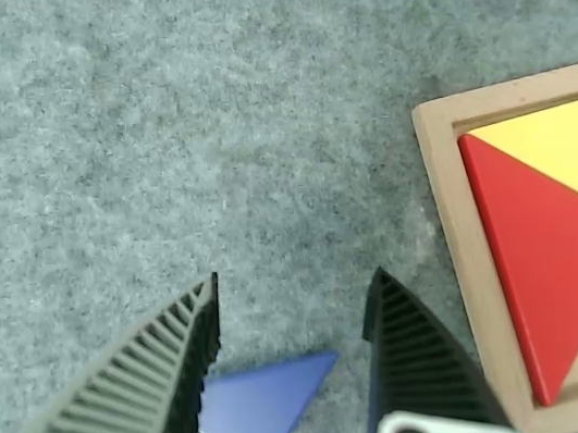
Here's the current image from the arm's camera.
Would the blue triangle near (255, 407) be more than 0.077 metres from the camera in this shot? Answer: Yes.
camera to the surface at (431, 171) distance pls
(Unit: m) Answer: 0.179
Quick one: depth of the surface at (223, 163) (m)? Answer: 0.186
